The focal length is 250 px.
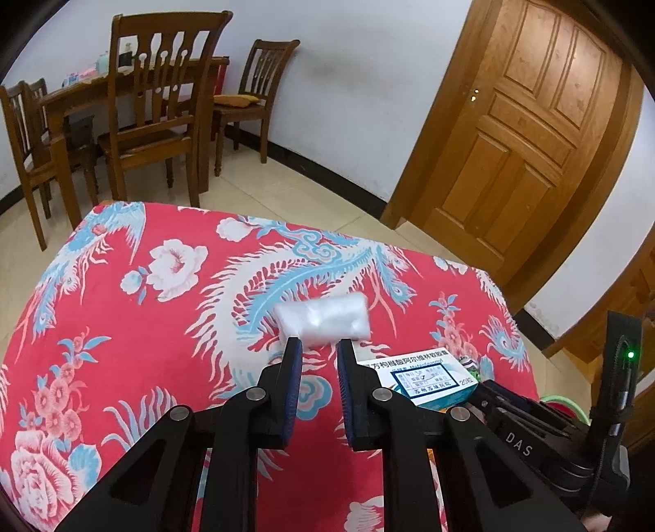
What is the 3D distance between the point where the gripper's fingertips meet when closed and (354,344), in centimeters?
7.8

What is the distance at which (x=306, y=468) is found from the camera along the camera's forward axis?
5.00 inches

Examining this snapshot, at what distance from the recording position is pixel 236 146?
171.3cm

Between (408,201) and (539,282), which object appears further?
(408,201)

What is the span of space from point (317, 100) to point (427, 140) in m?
0.724

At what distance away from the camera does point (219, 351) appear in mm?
166

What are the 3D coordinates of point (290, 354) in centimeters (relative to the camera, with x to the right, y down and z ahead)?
(-1.3, 3.1, 10.2)

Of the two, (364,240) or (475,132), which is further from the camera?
(475,132)

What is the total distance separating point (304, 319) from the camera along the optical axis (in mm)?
180

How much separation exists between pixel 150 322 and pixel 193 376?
0.189 feet

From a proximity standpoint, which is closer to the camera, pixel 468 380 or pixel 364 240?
pixel 468 380

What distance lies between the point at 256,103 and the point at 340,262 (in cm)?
164.3

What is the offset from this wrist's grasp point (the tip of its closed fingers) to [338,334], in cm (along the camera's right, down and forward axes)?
(1.2, 0.6, 5.8)

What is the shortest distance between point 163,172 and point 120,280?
1.596 m

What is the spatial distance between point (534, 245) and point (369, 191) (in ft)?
3.489

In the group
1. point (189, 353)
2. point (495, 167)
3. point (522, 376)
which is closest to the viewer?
point (189, 353)

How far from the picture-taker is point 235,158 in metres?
1.613

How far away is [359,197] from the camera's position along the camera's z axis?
1468 millimetres

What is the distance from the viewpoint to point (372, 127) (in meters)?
1.193

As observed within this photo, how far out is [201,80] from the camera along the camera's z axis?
62.8 cm

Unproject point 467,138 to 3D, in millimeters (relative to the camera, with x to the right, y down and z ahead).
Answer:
(800, -781, 1065)

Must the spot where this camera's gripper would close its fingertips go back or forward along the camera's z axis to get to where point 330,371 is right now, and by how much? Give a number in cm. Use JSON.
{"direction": "forward", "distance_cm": 5.0}

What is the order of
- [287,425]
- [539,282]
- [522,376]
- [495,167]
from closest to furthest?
[287,425] → [522,376] → [539,282] → [495,167]

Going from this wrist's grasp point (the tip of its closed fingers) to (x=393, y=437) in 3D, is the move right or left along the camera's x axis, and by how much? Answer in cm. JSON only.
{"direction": "right", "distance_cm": 1.9}

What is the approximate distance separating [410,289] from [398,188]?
117.5cm

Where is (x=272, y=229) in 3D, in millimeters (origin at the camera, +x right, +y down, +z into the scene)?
(-55, -56, 272)

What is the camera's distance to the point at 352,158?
137.5cm
